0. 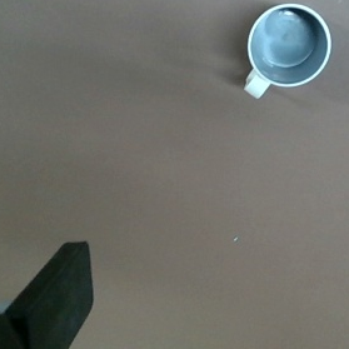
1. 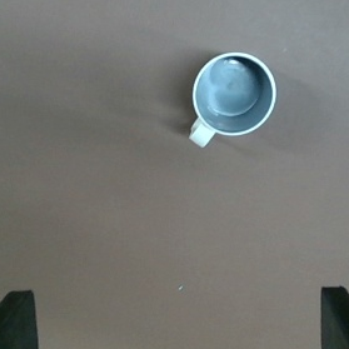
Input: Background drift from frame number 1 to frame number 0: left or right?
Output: right
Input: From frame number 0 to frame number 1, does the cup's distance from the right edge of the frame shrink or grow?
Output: grow
